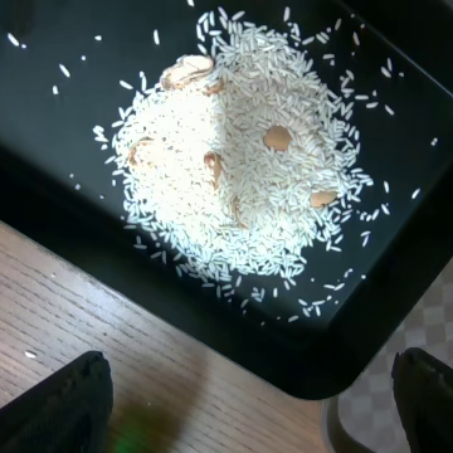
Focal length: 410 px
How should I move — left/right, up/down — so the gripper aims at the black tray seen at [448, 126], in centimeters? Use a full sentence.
Pointing the fingers straight at the black tray seen at [448, 126] calls for a shift of 10.9 centimetres to the right and 2.4 centimetres up.
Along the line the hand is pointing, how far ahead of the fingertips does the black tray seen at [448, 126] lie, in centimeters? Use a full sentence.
The black tray seen at [448, 126] lies ahead of the gripper tips, along the gripper axis, by 15.3 centimetres.
